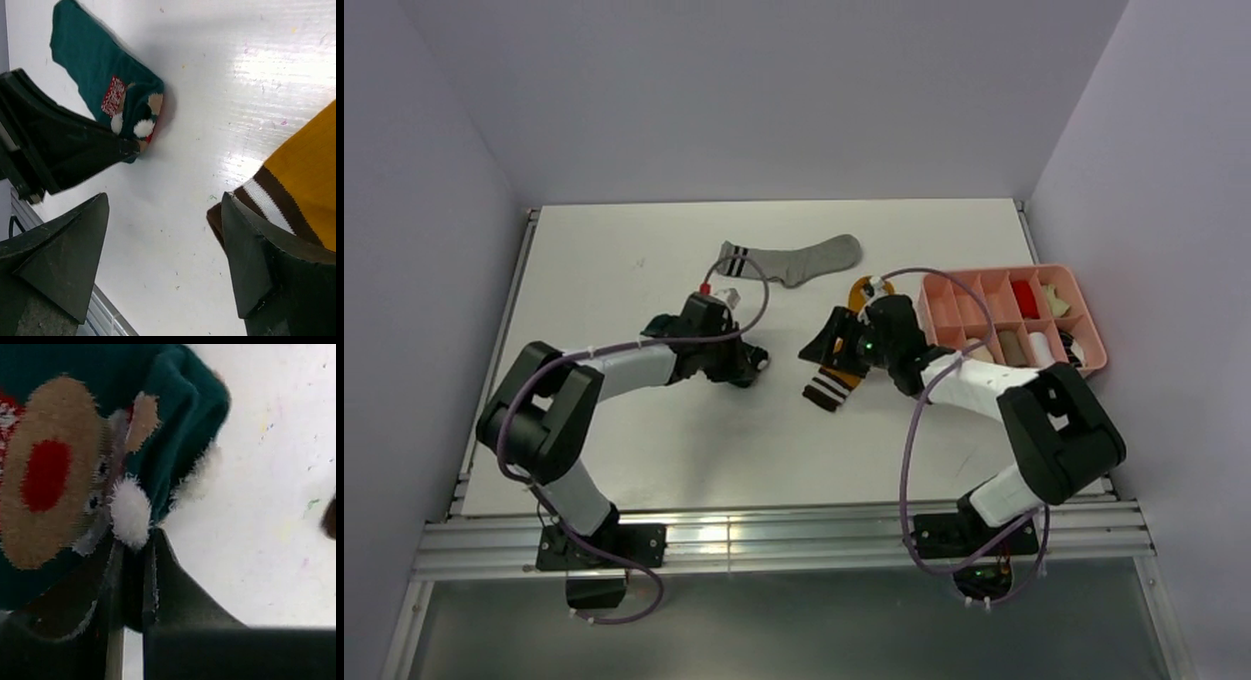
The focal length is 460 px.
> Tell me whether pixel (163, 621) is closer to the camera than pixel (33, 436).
Yep.
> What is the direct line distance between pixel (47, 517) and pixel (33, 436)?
2.3 cm.
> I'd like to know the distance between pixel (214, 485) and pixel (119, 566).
7.2 cm.
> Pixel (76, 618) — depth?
7.8 cm.
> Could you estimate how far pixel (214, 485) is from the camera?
17.2 cm.
